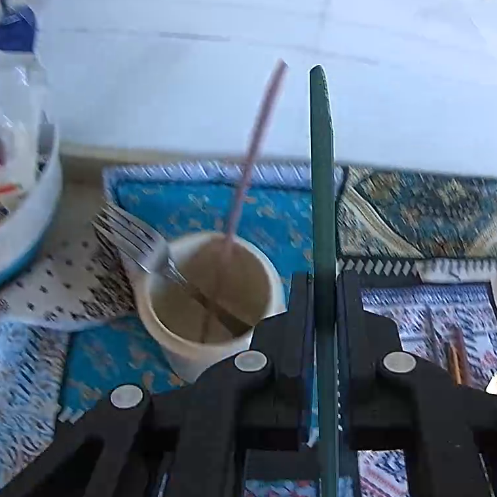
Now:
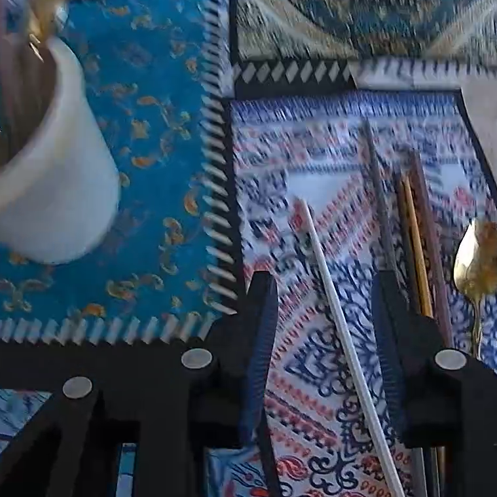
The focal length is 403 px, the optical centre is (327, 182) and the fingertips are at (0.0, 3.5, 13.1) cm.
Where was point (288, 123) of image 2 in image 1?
[377, 306]
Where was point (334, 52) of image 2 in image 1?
[406, 252]
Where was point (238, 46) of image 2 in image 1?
[340, 243]
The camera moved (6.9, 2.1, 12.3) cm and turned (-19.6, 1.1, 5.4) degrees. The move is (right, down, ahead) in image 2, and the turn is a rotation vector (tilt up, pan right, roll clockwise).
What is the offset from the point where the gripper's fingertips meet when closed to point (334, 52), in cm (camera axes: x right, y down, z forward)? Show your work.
Match in image 1: (406, 252)
Lens distortion: small
Without the rotation = (406, 252) rotated by (19.6, -1.1, -5.4) degrees = (398, 106)
Shift in x = 398 − 334 = 64 px
Pixels from centre = 398 − 327 = 71 px
Depth = (focal length × move right − pixels from centre × move ahead) ÷ shift = (403 × 6.9 − 71 × 12.3) ÷ 64 = (2780.7 − 873.3) ÷ 64 = 1907.4 ÷ 64 = 29.8 cm
Right of the camera ≈ 0.5 cm
Down from the camera ≈ -10.0 cm
Offset = (right, down, depth) − fingertips = (0.5, -10.0, 29.8) − (0.0, 3.5, 13.1) = (0.5, -13.5, 16.7) cm
Would closing now pinch that exact spot? no
